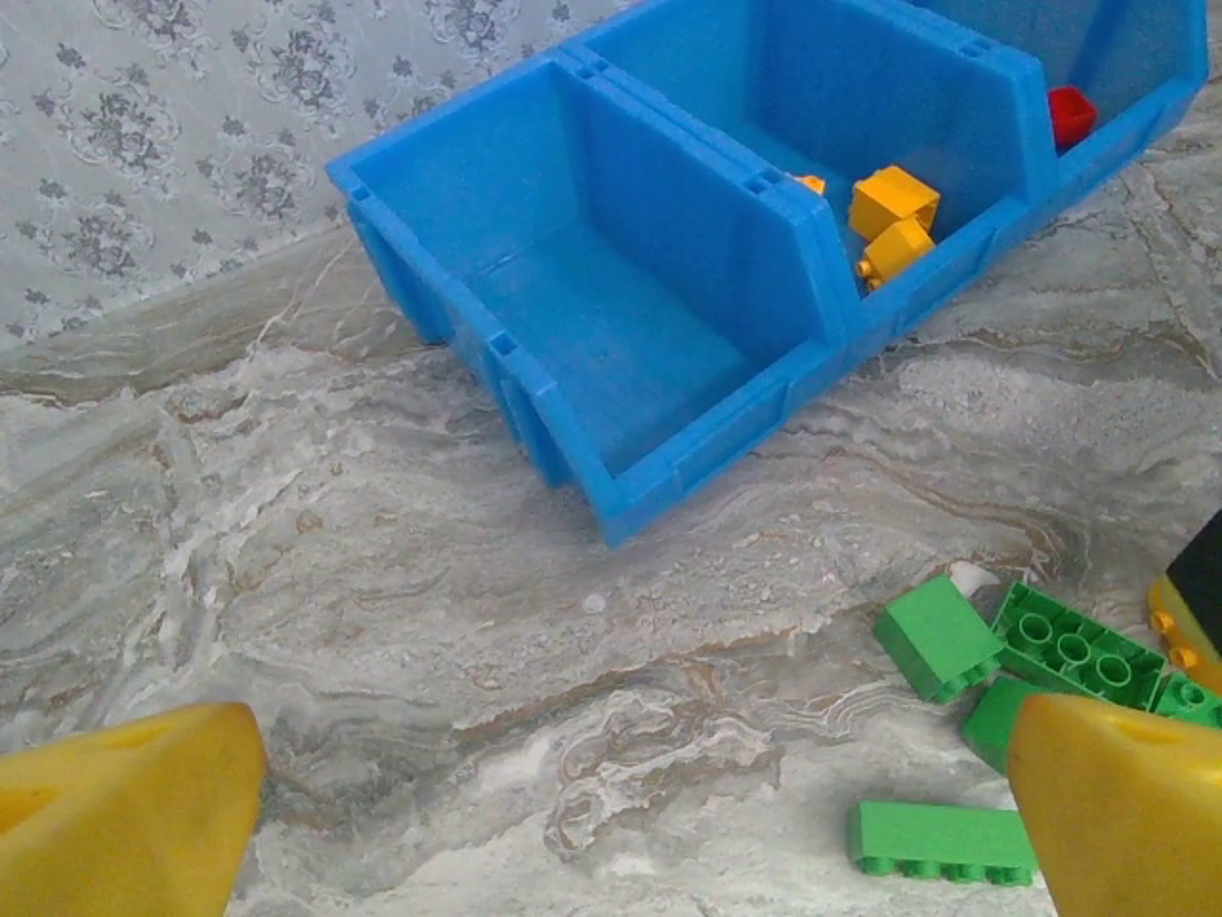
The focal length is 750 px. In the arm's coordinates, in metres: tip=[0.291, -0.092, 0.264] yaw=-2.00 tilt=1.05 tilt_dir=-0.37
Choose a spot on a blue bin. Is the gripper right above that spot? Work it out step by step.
Blue bin: at (592, 224)
Going straight down, the gripper lands at: (695, 898)
Gap right in the picture ~ -0.045 m
Gap up in the picture ~ 0.384 m
Picture right, in the arm's axes = (cos(yaw), sin(yaw)) = (cos(-2.00), sin(-2.00)) = (-0.416, -0.909)
Picture up, in the arm's axes = (-sin(yaw), cos(yaw)) = (0.909, -0.416)
Move = gap right * picture right + gap up * picture up = -0.045 * (-0.416, -0.909) + 0.384 * (0.909, -0.416) = (0.368, -0.119) m
Target = tip + move = (0.291, -0.092) + (0.368, -0.119) = (0.659, -0.211) m
Distance to move = sqrt(0.368**2 + (-0.119)**2) = 0.387 m
Lined up (within 0.02 m)? 0.387 >= 0.02, so no
